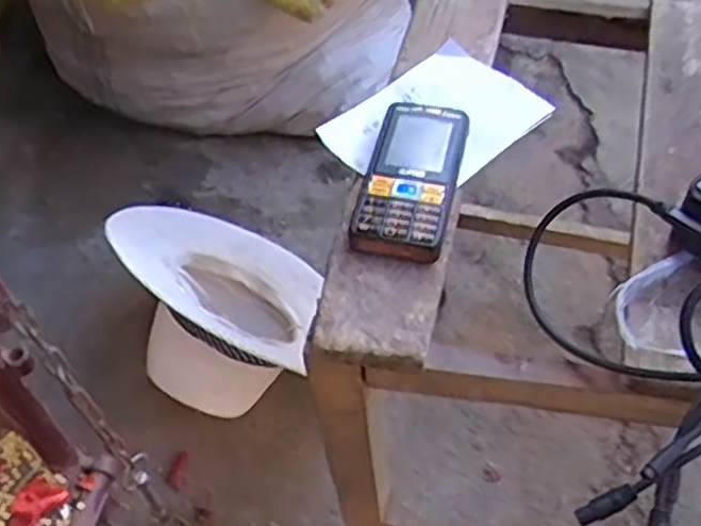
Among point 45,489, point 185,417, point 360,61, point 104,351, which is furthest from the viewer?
point 360,61

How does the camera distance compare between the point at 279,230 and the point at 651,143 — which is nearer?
the point at 651,143

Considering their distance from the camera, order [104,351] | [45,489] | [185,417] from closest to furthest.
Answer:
[45,489], [185,417], [104,351]

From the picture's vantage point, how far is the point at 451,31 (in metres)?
0.617

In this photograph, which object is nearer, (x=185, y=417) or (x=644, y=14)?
(x=644, y=14)

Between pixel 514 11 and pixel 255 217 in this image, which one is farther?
pixel 255 217

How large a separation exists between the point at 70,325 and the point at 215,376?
26.9 centimetres

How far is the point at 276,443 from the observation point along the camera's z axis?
879mm

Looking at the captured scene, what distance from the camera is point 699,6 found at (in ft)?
1.856

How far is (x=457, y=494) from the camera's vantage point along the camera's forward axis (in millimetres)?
829

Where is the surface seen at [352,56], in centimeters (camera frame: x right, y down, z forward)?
(0.3, -29.0, 111.8)

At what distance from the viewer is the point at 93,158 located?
1189mm

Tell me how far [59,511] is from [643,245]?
37.6 centimetres

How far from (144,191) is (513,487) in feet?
2.165

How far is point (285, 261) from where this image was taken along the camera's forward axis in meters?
0.989

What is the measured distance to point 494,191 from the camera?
105.9 cm

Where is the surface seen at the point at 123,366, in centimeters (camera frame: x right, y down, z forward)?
(-29.4, 13.5, 102.6)

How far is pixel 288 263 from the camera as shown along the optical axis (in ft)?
3.233

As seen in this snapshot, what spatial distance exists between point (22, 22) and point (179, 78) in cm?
34.3

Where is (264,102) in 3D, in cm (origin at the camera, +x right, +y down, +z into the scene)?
(-12.0, -22.3, 110.3)

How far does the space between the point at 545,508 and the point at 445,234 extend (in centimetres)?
45.4

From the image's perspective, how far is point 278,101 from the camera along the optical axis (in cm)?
110.5

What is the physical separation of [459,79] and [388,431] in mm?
413
